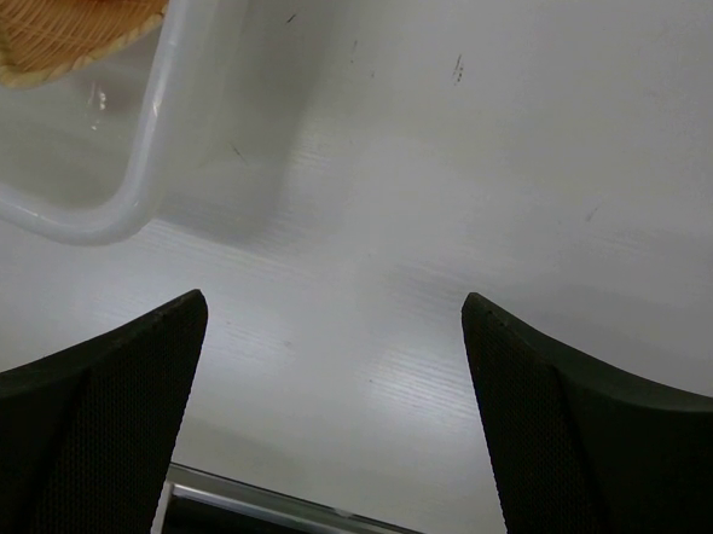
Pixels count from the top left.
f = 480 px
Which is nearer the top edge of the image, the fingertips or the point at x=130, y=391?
the fingertips
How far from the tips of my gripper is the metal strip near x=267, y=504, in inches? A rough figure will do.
11 in
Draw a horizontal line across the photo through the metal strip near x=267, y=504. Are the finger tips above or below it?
above
